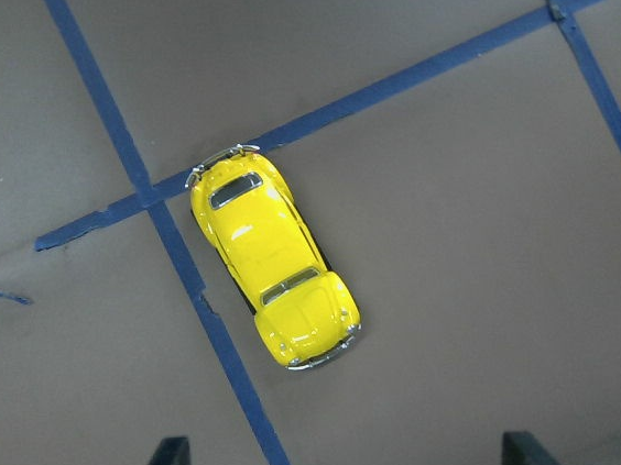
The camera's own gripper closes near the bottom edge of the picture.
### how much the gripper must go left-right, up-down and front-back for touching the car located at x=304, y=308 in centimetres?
Left: 1.2 cm, then up: 2.7 cm, then forward: 8.2 cm

